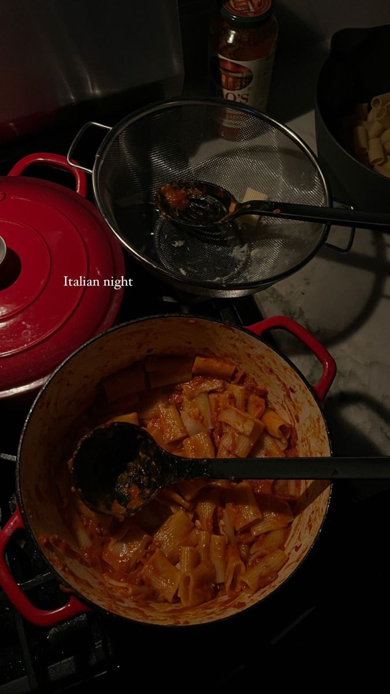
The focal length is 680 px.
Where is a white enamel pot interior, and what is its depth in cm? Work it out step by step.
Position in the image: (81, 391)
Edges: (23, 513), (331, 360)
Apparent size = sqrt((331 - 23)**2 + (513 - 360)**2) = 344 px
Actual size ~ 28.7 cm
Distance = focal length * actual size / apparent size = 680 * 28.7 / 344 = 56.7 cm
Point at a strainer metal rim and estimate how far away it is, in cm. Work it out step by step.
Position in the image: (240, 109)
Edges: (104, 138), (319, 248)
Apparent size = sqrt((319 - 104)**2 + (248 - 138)**2) = 242 px
Actual size ~ 24.5 cm
Distance = focal length * actual size / apparent size = 680 * 24.5 / 242 = 68.8 cm
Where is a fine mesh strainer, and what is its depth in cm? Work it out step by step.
Position in the image: (216, 163)
Edges: (74, 140), (324, 240)
Apparent size = sqrt((324 - 74)**2 + (240 - 140)**2) = 269 px
Actual size ~ 28.7 cm
Distance = focal length * actual size / apparent size = 680 * 28.7 / 269 = 72.6 cm
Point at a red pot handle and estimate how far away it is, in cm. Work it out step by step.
Position in the image: (308, 343)
Edges: (266, 318), (333, 378)
Apparent size = sqrt((333 - 266)**2 + (378 - 318)**2) = 90 px
Actual size ~ 7.6 cm
Distance = focal length * actual size / apparent size = 680 * 7.6 / 90 = 57.4 cm
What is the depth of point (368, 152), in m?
0.73
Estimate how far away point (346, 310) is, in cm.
71.6
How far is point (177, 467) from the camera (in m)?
0.55
